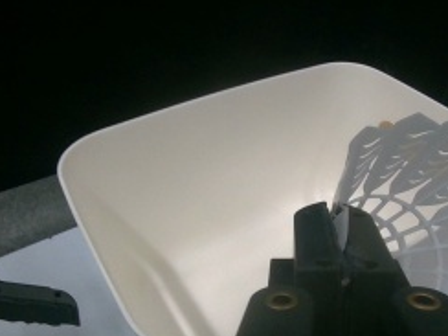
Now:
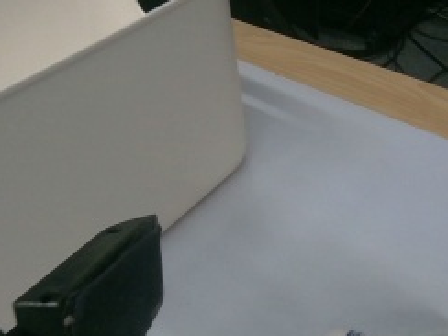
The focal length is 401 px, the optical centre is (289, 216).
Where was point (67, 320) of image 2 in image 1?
on the gripper
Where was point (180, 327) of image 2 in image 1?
out of view
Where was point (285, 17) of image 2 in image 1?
hidden
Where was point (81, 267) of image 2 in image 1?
on the gripper
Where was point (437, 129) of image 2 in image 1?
out of view
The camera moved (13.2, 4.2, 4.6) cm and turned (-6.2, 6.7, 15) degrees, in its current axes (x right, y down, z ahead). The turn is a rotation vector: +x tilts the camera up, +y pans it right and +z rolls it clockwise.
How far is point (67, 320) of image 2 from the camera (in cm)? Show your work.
Match in image 1: it moves with the camera, so can't triangulate
Depth: about 5.8 cm
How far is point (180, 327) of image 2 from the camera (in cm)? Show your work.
Match in image 1: out of view, so can't triangulate
Depth: about 24.4 cm
